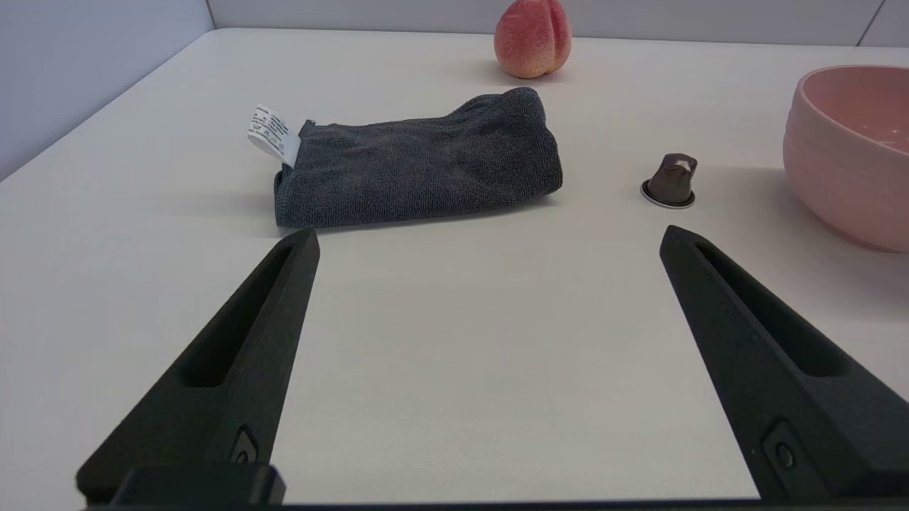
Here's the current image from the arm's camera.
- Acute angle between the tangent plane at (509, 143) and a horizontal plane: 24°
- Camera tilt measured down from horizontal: 41°
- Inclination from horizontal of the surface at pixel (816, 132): 77°
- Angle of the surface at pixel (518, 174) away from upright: 42°
